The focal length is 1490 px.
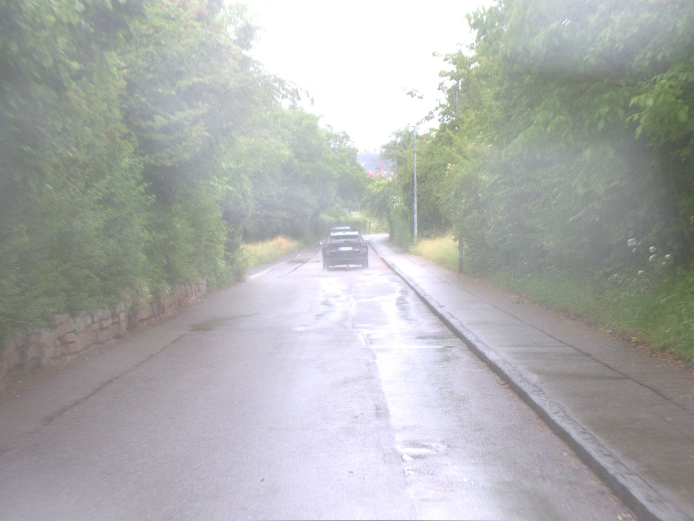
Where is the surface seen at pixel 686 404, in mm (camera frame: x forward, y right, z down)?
(11883, 2722, 1146)

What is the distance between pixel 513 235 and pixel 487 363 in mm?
14033

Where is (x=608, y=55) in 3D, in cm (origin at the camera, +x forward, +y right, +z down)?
(1647, 291, -226)

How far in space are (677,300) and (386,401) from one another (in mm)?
4806

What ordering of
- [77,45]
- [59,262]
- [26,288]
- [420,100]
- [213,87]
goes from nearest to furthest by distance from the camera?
1. [77,45]
2. [26,288]
3. [59,262]
4. [213,87]
5. [420,100]

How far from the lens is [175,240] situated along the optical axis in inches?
960

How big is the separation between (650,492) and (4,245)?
6887 millimetres

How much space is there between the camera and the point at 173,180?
926 inches

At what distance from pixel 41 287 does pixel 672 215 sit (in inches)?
332

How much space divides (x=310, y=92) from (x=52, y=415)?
12329 mm

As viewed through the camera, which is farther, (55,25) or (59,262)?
(59,262)

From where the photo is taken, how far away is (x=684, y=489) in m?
8.26

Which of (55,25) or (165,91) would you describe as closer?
(55,25)

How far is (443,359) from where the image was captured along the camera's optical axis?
60.9 ft

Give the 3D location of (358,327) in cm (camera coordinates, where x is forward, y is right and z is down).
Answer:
(2545, 20, 113)

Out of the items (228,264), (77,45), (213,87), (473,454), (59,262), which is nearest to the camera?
(473,454)

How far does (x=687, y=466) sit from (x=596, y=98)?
874 cm

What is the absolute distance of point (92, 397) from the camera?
14.6 m

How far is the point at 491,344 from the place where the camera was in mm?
19135

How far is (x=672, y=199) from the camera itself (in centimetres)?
1812

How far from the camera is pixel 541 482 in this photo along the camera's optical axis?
9.48 metres

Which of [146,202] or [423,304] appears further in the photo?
[423,304]

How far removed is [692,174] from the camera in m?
18.0
